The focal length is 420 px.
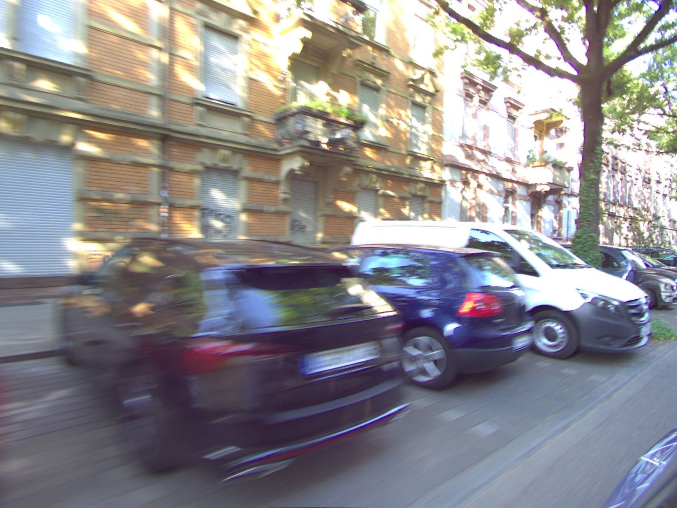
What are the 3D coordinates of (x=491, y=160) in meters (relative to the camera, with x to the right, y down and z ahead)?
(7.11, -4.21, 20.02)

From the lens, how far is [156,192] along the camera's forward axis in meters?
9.41

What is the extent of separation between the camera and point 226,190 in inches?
431

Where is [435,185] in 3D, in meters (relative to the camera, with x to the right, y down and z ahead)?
(3.91, -2.69, 17.28)

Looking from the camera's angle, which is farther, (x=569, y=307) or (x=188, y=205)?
(x=188, y=205)

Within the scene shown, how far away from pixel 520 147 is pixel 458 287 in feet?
67.8

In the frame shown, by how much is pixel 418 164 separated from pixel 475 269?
1254 centimetres

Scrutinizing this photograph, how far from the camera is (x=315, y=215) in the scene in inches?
515

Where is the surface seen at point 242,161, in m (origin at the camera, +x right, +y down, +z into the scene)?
(-2.57, -2.38, 11.05)

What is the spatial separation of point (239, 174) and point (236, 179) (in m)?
0.17

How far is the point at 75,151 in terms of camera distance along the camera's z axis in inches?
322

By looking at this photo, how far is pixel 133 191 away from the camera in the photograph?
9.08m

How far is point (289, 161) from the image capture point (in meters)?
11.6

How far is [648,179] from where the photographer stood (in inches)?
1598

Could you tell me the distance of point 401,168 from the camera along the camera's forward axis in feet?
51.2

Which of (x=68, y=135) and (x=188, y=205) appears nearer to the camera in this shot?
(x=68, y=135)

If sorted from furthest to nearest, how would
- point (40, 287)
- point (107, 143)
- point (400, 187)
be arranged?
point (400, 187)
point (107, 143)
point (40, 287)

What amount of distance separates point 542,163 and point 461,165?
23.1 feet

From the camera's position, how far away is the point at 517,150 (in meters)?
22.4

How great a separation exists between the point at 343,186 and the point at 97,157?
7.29 metres

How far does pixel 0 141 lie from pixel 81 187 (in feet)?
4.98

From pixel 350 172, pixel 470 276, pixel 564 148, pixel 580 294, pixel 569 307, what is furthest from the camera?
pixel 564 148
